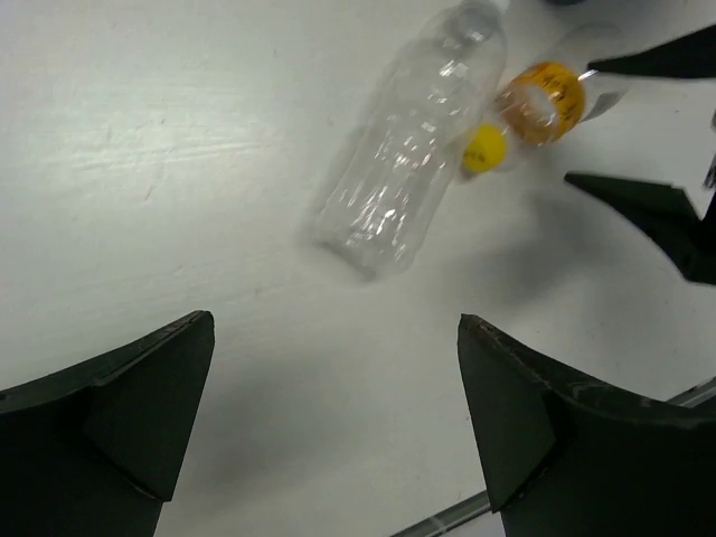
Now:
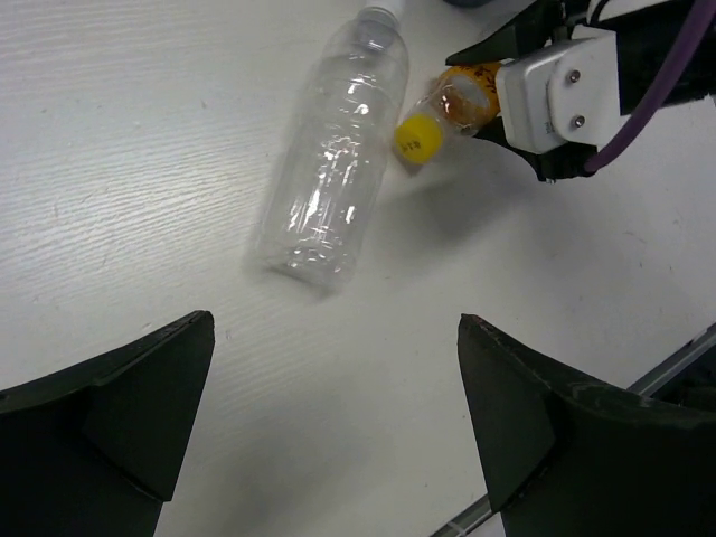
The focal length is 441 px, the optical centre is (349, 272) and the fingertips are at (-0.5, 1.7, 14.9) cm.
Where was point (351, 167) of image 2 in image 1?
[419, 158]
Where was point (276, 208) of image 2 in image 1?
[336, 183]
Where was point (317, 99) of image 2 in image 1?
[400, 80]
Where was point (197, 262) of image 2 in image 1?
[242, 214]
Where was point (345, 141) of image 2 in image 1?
[418, 130]
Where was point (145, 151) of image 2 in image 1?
[209, 89]
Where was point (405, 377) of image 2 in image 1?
[421, 372]
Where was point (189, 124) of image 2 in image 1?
[260, 72]
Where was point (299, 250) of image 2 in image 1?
[355, 230]
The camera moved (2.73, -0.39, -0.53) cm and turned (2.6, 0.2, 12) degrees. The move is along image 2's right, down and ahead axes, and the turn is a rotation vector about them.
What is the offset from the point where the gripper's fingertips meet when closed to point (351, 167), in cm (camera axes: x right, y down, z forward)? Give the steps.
Match in image 1: (419, 158)
Lens distortion: small
With the camera's turn undone = (419, 158) rotated by (-2.6, -0.2, -12) degrees = (394, 167)
Disparity in x = 394 − 351 = 43 px
Pixels from centre = 394 − 349 = 45 px
Depth = (focal length × move right − pixels from centre × move ahead) ÷ disparity = (441 × 2.73 − 45 × (-0.53)) ÷ 43 = (1203.93 − (-23.85)) ÷ 43 = 1227.78 ÷ 43 = 28.6 cm
Right of the camera = (x − centre x) × depth ÷ focal length = (351 − 349) × 28.6 ÷ 441 = 0.1 cm
Down from the camera = (y − centre y) × depth ÷ focal length = (167 − 272) × 28.6 ÷ 441 = -6.8 cm
Offset = (right, down, depth) − fingertips = (0.1, -6.8, 28.6) − (-0.5, 1.7, 14.9) = (0.6, -8.5, 13.7) cm
Between the fingers? no
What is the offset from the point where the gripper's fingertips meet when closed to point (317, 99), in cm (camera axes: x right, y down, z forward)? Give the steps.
Match in image 1: (400, 80)
Lens distortion: small
With the camera's turn undone = (400, 80) rotated by (-2.6, -0.2, -12) degrees = (359, 97)
Disparity in x = 359 − 317 = 42 px
Pixels from centre = 359 − 349 = 10 px
Depth = (focal length × move right − pixels from centre × move ahead) ÷ disparity = (441 × 2.73 − 10 × (-0.53)) ÷ 42 = (1203.93 − (-5.3)) ÷ 42 = 1209.23 ÷ 42 = 28.8 cm
Right of the camera = (x − centre x) × depth ÷ focal length = (317 − 349) × 28.8 ÷ 441 = -2.1 cm
Down from the camera = (y − centre y) × depth ÷ focal length = (99 − 272) × 28.8 ÷ 441 = -11.3 cm
Offset = (right, down, depth) − fingertips = (-2.1, -11.3, 28.8) − (-0.5, 1.7, 14.9) = (-1.6, -13.0, 13.9) cm
Between the fingers? no
